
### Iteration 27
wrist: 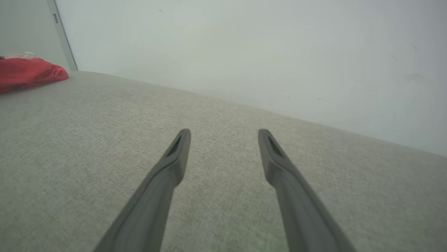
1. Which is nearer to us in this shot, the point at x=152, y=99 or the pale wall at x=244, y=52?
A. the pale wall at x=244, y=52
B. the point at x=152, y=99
B. the point at x=152, y=99
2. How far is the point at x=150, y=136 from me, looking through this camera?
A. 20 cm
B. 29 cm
A. 20 cm
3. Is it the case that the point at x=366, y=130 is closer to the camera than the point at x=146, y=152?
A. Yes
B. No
B. No

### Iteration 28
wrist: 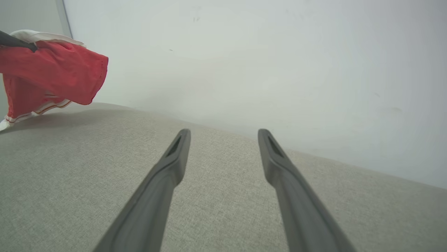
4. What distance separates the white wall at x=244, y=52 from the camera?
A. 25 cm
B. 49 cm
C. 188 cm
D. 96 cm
B. 49 cm
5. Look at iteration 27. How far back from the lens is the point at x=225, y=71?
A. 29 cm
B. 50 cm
B. 50 cm
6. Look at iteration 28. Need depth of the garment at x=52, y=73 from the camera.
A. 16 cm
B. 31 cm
B. 31 cm

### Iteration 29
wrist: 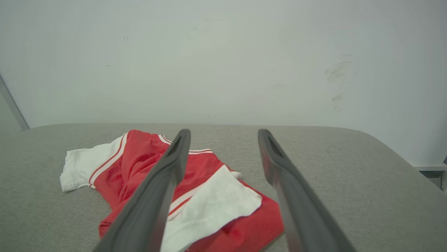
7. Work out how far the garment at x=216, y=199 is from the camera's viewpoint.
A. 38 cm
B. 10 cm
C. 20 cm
C. 20 cm

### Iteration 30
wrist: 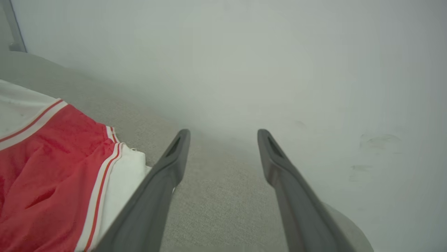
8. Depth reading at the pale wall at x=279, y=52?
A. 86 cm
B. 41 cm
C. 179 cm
B. 41 cm
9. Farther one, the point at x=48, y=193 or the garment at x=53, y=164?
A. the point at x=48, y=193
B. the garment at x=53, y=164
B. the garment at x=53, y=164
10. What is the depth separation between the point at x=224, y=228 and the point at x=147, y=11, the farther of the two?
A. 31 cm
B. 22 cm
B. 22 cm

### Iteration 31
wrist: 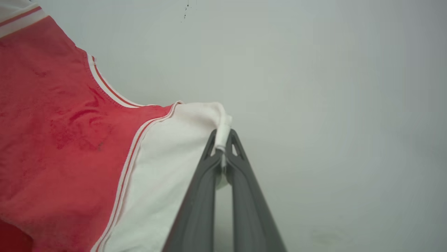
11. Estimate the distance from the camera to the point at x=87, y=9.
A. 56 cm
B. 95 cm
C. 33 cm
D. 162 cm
A. 56 cm
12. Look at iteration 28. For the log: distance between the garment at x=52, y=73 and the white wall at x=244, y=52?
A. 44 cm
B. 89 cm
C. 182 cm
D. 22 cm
A. 44 cm
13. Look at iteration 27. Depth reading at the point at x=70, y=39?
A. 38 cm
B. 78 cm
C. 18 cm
B. 78 cm
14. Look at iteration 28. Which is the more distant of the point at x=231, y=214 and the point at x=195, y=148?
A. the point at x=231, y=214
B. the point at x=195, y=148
B. the point at x=195, y=148
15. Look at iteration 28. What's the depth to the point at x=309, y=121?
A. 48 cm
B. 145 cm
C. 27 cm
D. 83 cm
A. 48 cm
